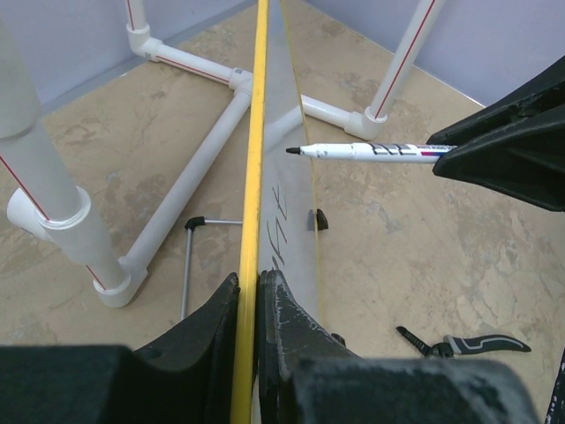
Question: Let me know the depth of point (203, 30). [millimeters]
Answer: approx. 664 mm

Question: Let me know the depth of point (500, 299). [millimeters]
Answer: approx. 473 mm

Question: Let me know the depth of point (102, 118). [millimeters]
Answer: approx. 517 mm

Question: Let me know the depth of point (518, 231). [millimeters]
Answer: approx. 538 mm

